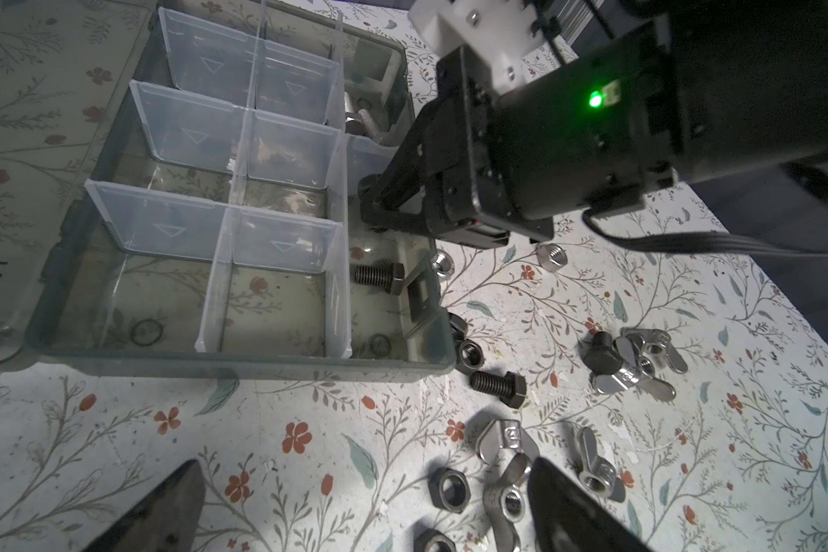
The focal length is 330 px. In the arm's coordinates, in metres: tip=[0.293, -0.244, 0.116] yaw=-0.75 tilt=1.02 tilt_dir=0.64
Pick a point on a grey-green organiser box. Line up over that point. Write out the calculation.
Grey-green organiser box: pixel (118, 316)
Where the gripper would land: (309, 487)
Error right in the image ≈ -0.116 m
Error up in the image ≈ 0.079 m
Image right, in the arm's axes = (cos(yaw), sin(yaw)) = (cos(-0.75), sin(-0.75)) = (0.732, -0.682)
Image up, in the arm's axes = (-sin(yaw), cos(yaw)) = (0.682, 0.732)
Move = error right × image right + error up × image up = -0.116 × (0.732, -0.682) + 0.079 × (0.682, 0.732) = (-0.031, 0.137) m
New position = tip + move = (0.293, -0.244) + (-0.031, 0.137) = (0.262, -0.107) m
Length of the move = √((-0.031)² + 0.137²) = 0.140 m
Lined up already (within 0.02 m)? 0.140 ≥ 0.02, so no
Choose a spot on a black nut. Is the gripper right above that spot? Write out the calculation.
Black nut: pixel (447, 476)
Where the gripper would land: (309, 487)
Error right in the image ≈ 0.080 m
Error up in the image ≈ 0.005 m
Image right, in the arm's axes = (cos(yaw), sin(yaw)) = (cos(-0.75), sin(-0.75)) = (0.732, -0.682)
Image up, in the arm's axes = (-sin(yaw), cos(yaw)) = (0.682, 0.732)
Move = error right × image right + error up × image up = 0.080 × (0.732, -0.682) + 0.005 × (0.682, 0.732) = (0.062, -0.051) m
New position = tip + move = (0.293, -0.244) + (0.062, -0.051) = (0.355, -0.295) m
Length of the move = √(0.062² + (-0.051)²) = 0.080 m
Lined up (within 0.02 m)? 0.080 ≥ 0.02, so no
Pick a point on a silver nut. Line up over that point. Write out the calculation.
Silver nut: pixel (470, 356)
Where the gripper would land: (309, 487)
Error right in the image ≈ 0.114 m
Error up in the image ≈ 0.080 m
Image right, in the arm's axes = (cos(yaw), sin(yaw)) = (cos(-0.75), sin(-0.75)) = (0.732, -0.682)
Image up, in the arm's axes = (-sin(yaw), cos(yaw)) = (0.682, 0.732)
Move = error right × image right + error up × image up = 0.114 × (0.732, -0.682) + 0.080 × (0.682, 0.732) = (0.138, -0.019) m
New position = tip + move = (0.293, -0.244) + (0.138, -0.019) = (0.431, -0.263) m
Length of the move = √(0.138² + (-0.019)²) = 0.139 m
Lined up already (within 0.02 m)? 0.139 ≥ 0.02, so no
